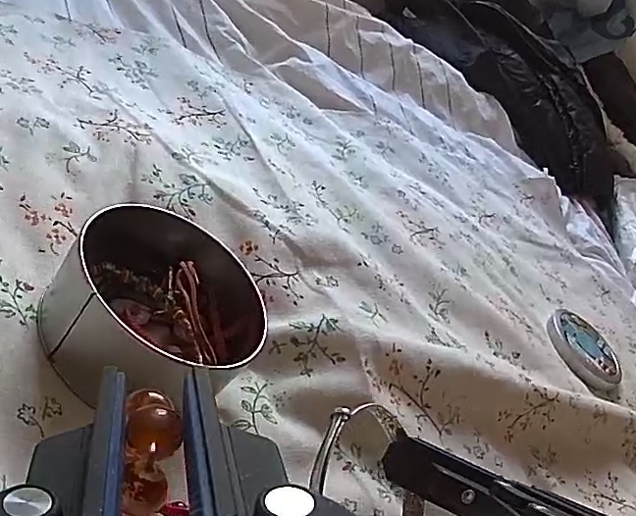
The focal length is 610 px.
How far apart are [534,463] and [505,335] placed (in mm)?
115

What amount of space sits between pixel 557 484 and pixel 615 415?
9.2 cm

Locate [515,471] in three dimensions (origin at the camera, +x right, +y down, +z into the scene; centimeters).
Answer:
(13.9, 13.8, 37.3)

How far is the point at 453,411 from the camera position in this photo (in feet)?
1.21

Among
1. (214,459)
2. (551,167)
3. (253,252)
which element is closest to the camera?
(214,459)

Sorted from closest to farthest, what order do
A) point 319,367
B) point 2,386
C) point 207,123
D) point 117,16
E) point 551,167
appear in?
1. point 2,386
2. point 319,367
3. point 207,123
4. point 117,16
5. point 551,167

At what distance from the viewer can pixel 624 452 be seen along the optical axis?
1.490ft

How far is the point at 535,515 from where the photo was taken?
0.574 ft

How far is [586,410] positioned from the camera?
42.3 cm

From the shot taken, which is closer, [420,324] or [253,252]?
[253,252]

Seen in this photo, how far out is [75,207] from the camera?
312 mm

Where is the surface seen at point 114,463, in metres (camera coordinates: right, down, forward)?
(-0.030, 0.032, 0.086)

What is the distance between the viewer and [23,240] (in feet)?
0.91

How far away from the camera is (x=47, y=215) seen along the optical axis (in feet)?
0.97

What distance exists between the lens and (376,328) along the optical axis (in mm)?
365

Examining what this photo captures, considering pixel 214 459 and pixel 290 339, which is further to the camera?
pixel 290 339

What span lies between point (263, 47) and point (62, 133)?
424 millimetres

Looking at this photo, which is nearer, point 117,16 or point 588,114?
point 117,16

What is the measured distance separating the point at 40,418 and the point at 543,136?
985 millimetres

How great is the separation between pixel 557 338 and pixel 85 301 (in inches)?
18.11

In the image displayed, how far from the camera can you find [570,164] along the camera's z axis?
3.283 ft

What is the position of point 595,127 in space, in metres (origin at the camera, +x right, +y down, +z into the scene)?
(0.545, -0.234, 1.057)

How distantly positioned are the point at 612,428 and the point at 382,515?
0.855 feet
